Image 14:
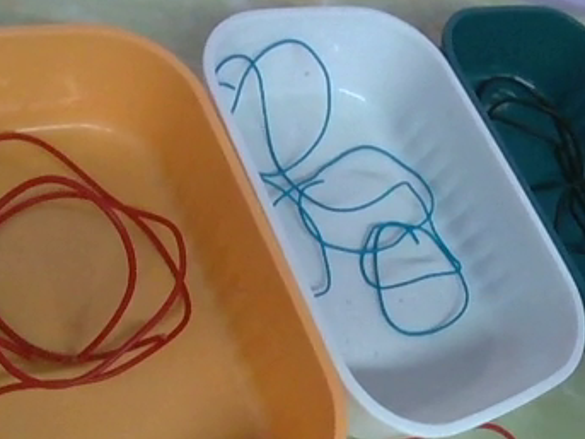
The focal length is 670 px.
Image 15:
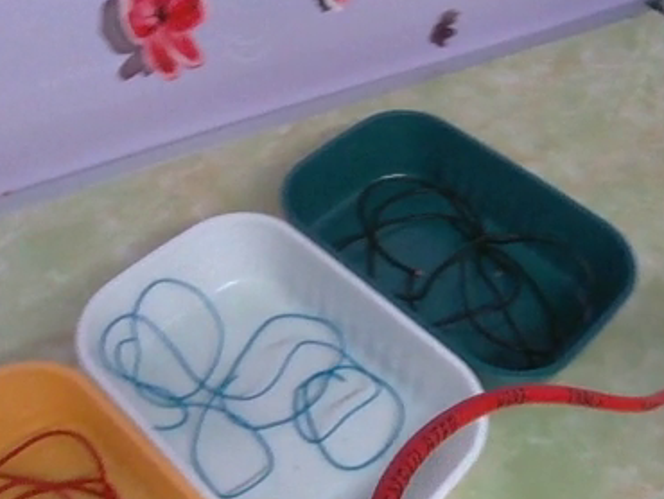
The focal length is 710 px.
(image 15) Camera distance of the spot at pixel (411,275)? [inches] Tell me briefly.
The depth is 21.4 inches.
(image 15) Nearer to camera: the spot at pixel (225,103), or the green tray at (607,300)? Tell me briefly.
The green tray at (607,300) sits closer.
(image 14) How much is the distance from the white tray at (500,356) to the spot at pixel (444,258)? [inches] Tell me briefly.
I get 2.8 inches.
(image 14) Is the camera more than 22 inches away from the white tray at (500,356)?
No.
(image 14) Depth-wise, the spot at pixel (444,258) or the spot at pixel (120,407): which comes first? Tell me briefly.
Pretty sure it's the spot at pixel (120,407).
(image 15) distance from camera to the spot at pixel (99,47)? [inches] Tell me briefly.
22.6 inches.
